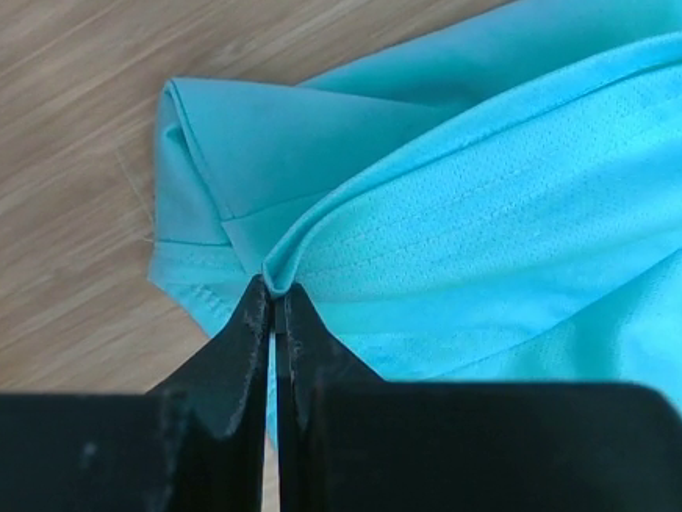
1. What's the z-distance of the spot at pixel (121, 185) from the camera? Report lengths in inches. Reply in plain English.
The camera is separated from the spot at pixel (121, 185) by 8.7in.
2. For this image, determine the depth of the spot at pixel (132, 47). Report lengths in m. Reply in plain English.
Seen from the camera, the spot at pixel (132, 47) lies at a depth of 0.213m.
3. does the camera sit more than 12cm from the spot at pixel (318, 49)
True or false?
true
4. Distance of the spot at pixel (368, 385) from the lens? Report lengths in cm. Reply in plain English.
The distance from the camera to the spot at pixel (368, 385) is 3.6cm.
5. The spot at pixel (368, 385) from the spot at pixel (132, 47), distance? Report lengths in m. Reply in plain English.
Going straight from the spot at pixel (368, 385) to the spot at pixel (132, 47) covers 0.210m.
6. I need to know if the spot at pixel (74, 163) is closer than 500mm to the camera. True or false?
true
